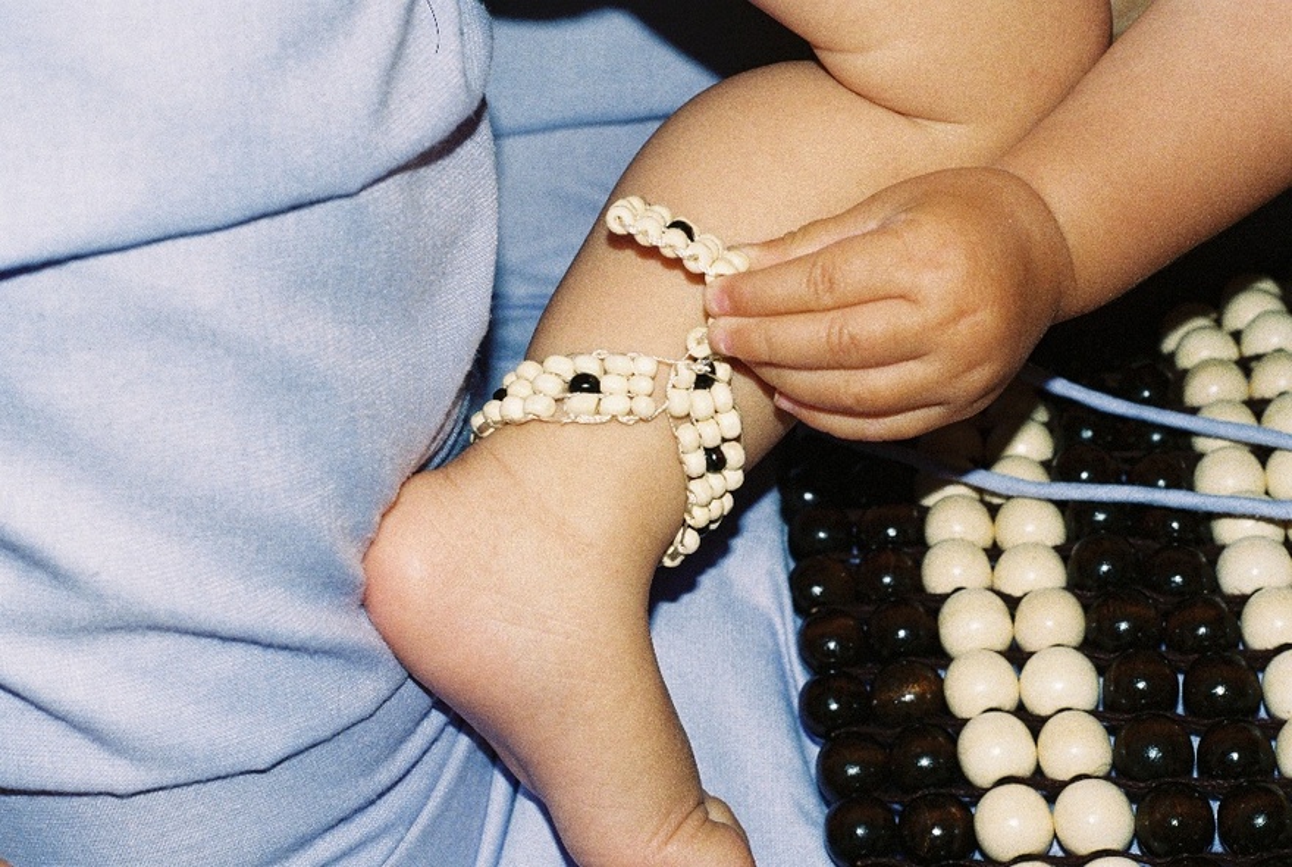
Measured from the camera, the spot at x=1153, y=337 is 52 centimeters away.
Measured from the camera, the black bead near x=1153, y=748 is 43 centimeters away.
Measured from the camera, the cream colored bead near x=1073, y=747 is 44 centimeters away.
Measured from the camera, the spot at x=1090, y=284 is 43 centimeters away.
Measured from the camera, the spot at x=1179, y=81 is 43 centimeters away.
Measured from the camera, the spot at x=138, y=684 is 38 centimeters away.
